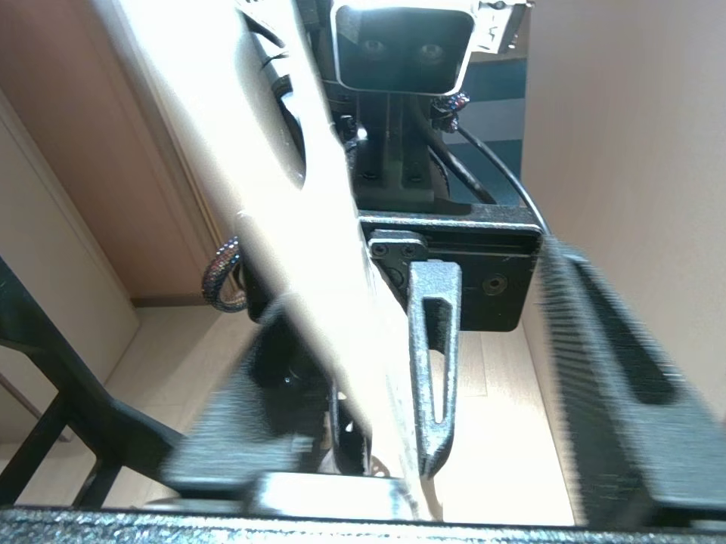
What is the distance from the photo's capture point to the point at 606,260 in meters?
0.627

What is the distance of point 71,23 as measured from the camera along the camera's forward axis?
1039mm

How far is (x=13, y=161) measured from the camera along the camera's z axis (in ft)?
3.816

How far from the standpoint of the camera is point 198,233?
4.413ft

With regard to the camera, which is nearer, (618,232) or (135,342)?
(618,232)

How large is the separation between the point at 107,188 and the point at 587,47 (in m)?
1.152

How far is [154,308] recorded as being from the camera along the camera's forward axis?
1616 millimetres

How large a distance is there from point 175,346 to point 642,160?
4.271 feet

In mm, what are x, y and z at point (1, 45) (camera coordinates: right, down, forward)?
(-759, -478, 1083)

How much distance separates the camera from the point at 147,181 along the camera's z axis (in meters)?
1.260

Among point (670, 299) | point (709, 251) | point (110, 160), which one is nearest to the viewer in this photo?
point (709, 251)

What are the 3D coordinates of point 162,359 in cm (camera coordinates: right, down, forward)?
(-55.8, 24.5, 140.5)

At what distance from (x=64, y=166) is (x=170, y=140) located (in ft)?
0.910

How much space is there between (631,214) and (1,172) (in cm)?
126.2

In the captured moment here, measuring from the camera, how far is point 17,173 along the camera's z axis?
1168 mm

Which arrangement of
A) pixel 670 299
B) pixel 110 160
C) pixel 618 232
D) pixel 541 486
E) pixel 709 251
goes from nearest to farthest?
pixel 709 251, pixel 670 299, pixel 618 232, pixel 541 486, pixel 110 160

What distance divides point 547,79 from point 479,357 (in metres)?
0.689

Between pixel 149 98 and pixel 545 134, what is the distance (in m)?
0.872

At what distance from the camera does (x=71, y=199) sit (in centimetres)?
130.4

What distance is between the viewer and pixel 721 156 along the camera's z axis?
1.132 ft

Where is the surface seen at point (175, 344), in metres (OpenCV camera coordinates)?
(-0.537, 0.210, 1.442)

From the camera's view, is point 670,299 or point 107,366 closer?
point 670,299

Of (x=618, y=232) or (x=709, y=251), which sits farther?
(x=618, y=232)
